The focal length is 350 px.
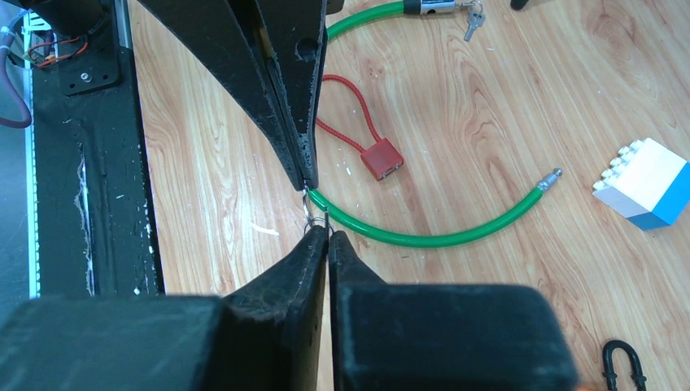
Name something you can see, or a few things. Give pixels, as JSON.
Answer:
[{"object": "ring", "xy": [316, 217]}, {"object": "red cable lock", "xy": [381, 157]}]

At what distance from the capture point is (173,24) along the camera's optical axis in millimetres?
95

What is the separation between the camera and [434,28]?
41.2cm

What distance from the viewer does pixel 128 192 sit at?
14.86 inches

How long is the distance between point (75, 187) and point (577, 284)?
20.79 inches

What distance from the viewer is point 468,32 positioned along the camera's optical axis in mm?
406

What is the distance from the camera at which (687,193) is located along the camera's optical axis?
0.32m

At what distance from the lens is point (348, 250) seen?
0.12 m

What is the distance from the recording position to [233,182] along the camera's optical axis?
14.74 inches

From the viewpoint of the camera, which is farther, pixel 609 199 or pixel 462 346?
pixel 609 199

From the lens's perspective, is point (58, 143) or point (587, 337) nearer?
point (587, 337)

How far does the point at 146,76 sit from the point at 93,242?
7.90 inches

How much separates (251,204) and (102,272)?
0.547ft

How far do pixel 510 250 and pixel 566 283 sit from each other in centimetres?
5.8

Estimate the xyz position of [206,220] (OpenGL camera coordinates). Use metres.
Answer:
(-0.141, -0.028, -0.365)

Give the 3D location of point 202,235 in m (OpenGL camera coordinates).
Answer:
(-0.144, -0.043, -0.361)

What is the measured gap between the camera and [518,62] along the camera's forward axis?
1.294 feet

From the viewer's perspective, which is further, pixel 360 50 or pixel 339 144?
pixel 360 50
